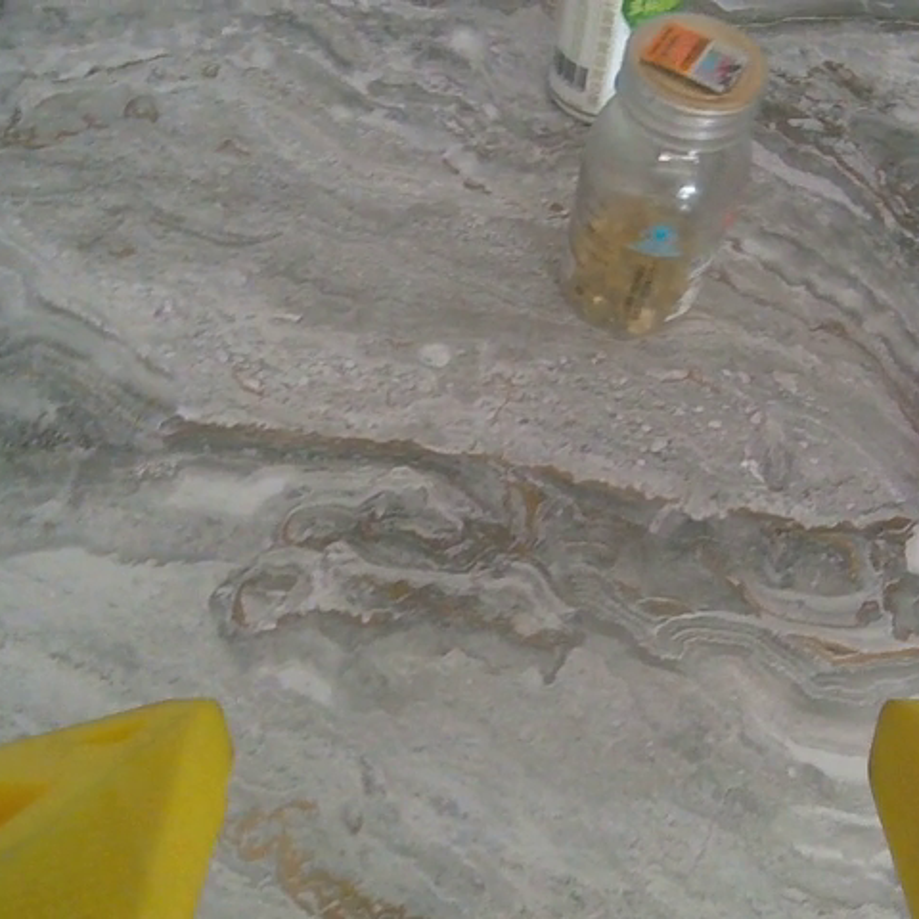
Input: Would the amber vial remain out ahead of the end effector after it moves 90 millimetres forward?
Output: yes
Input: How far apart sideways are the gripper tips and the amber vial, and in what direction? A rough figure will do.
Output: right by 32 millimetres
Input: Going by the picture from the wrist, should the gripper shift up or shift down to point at the amber vial?
Output: up
